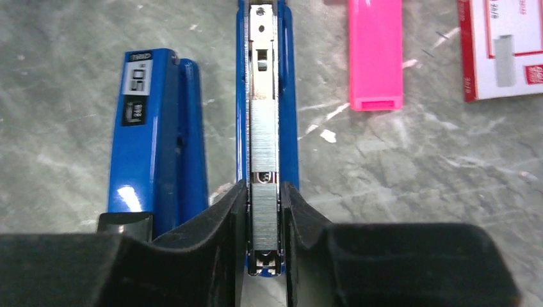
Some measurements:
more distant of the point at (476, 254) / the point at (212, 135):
point at (212, 135)
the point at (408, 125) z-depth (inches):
6.1
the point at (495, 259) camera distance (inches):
1.3
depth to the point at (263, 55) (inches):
5.3
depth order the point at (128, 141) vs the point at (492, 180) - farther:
point at (492, 180)
